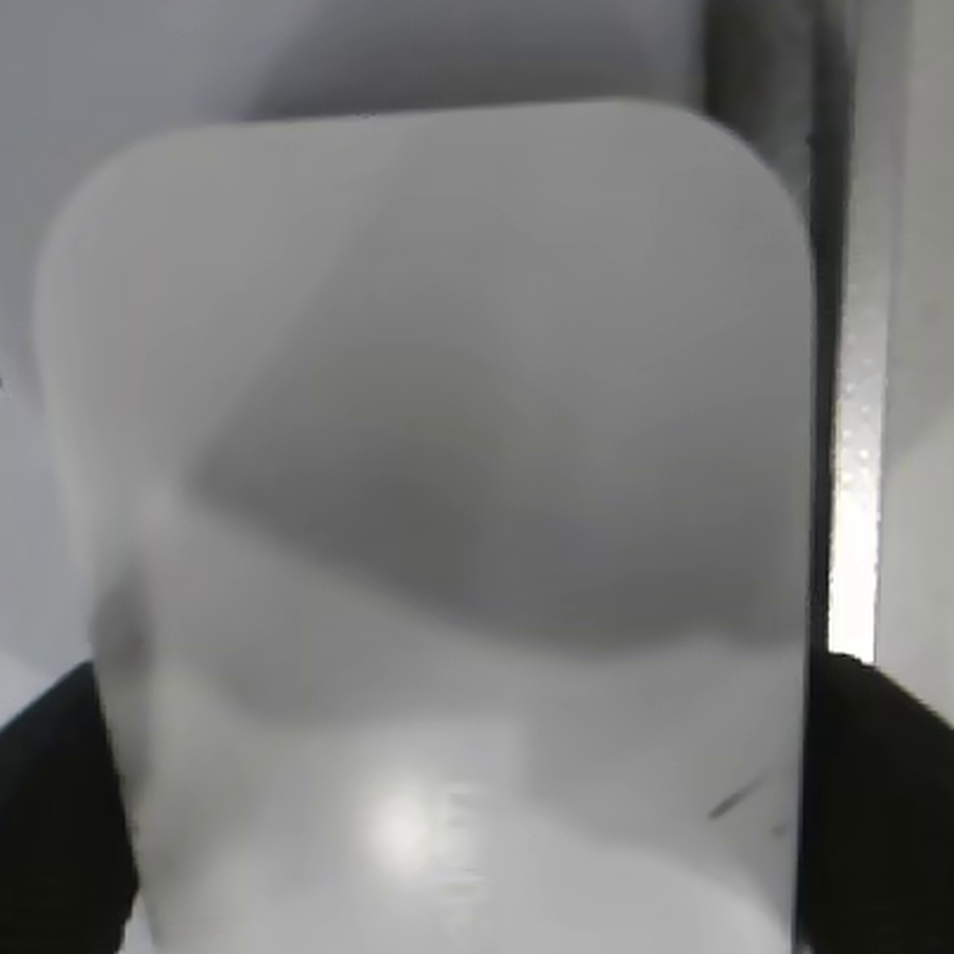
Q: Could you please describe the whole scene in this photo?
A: A smooth, pale grey-white object with rounded corners fills most of the view, with soft shadows and a bright reflection on its surface. Dark shapes, probably the gripper's fingers, appear at the lower left and lower right edges. Behind it are plain grey surfaces, with a shiny, light-coloured vertical strip on the right.
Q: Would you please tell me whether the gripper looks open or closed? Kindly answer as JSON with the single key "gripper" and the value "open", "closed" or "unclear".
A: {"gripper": "open"}
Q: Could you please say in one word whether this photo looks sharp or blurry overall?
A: Blurry
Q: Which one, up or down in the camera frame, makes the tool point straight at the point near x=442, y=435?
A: up
